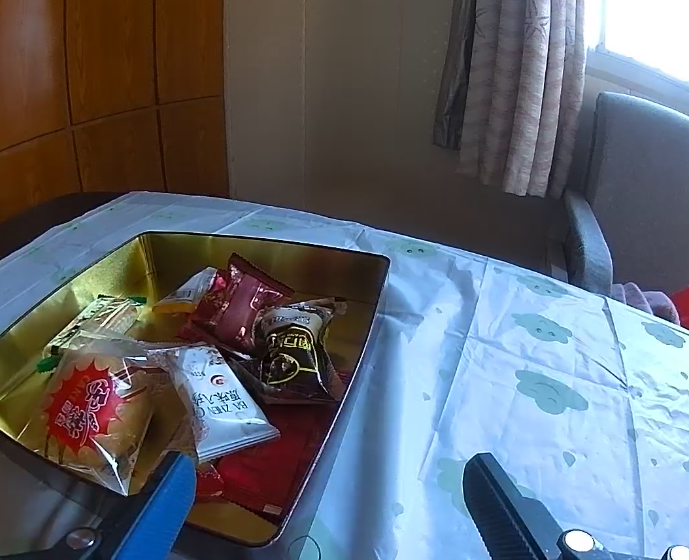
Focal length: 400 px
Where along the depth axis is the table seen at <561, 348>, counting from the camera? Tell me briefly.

Its depth is about 0.351 m.

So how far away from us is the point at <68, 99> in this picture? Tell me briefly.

0.993 m, roughly.

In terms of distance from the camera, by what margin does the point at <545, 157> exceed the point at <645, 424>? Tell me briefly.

0.735 m.

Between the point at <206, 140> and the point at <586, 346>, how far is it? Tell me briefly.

About 1.717 m.

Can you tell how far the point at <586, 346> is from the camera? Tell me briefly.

The depth is 0.355 m.

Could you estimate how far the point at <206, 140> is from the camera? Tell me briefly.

Estimated at 1.668 m.

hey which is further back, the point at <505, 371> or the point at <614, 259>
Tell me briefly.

My answer is the point at <614, 259>.

